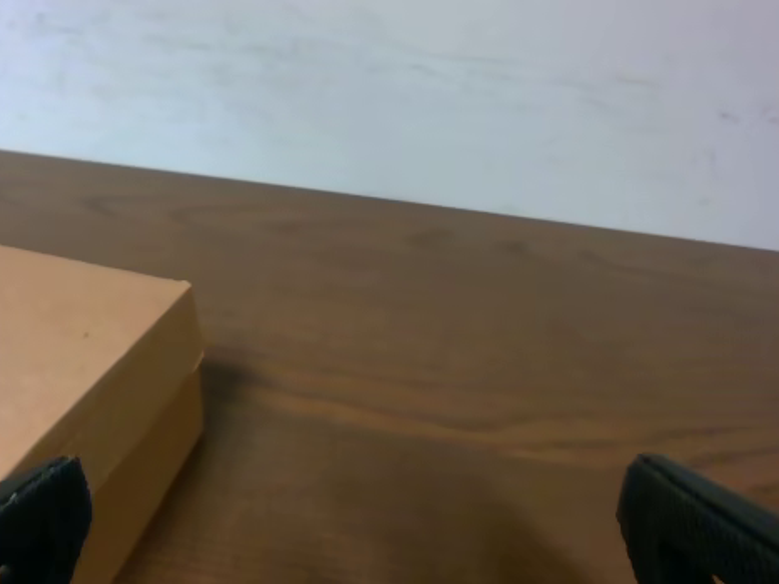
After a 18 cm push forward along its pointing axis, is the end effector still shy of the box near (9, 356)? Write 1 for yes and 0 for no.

0

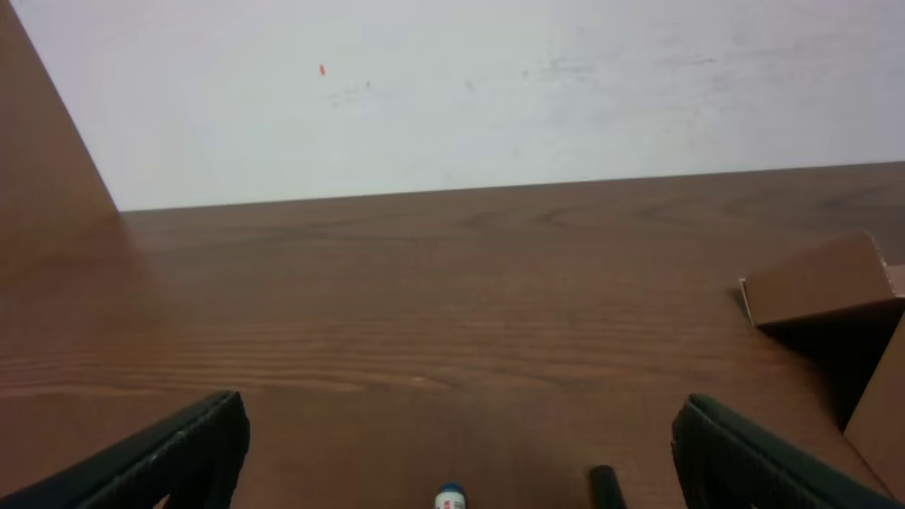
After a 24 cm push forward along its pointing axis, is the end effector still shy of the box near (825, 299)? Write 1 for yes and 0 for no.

0

